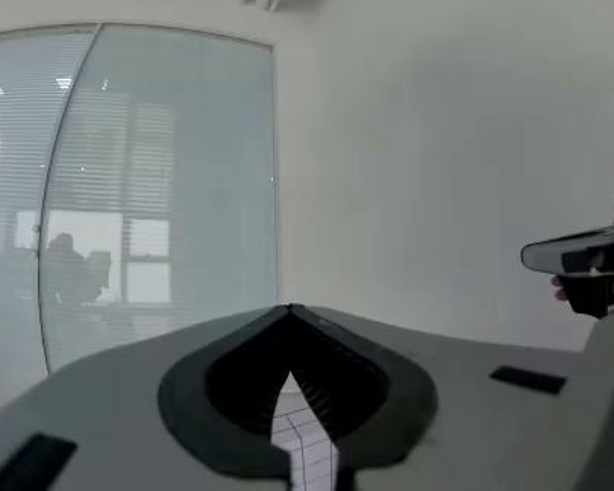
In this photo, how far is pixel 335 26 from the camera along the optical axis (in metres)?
0.991

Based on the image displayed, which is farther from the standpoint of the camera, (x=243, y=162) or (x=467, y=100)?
(x=243, y=162)

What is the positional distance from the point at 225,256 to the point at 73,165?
0.774 metres

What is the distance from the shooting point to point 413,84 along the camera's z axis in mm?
683

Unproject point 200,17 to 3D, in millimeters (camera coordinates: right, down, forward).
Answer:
(-603, -1304, 827)

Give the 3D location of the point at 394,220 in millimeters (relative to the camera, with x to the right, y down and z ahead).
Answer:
(329, -86, 835)

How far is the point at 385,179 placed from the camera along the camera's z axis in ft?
2.810

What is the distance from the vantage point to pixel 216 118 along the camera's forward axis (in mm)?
909

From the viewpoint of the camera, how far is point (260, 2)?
0.957 metres

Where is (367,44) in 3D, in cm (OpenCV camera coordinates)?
(32.0, -93.6, 82.2)

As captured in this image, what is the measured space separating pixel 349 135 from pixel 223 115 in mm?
620

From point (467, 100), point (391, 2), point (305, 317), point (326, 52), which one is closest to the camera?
point (305, 317)

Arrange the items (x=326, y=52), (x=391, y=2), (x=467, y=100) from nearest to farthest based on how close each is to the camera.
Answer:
(x=467, y=100), (x=391, y=2), (x=326, y=52)

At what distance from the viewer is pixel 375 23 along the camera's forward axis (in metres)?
0.758

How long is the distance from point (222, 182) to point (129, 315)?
683 mm

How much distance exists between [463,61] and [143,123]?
4.144 feet

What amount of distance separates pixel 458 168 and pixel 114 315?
4.350 feet

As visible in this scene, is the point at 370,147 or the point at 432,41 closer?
the point at 432,41

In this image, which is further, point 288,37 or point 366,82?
point 288,37

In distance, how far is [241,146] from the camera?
0.969 m

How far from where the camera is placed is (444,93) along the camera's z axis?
23.23 inches

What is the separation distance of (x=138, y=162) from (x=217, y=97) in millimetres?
496

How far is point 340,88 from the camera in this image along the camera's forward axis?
102.5cm
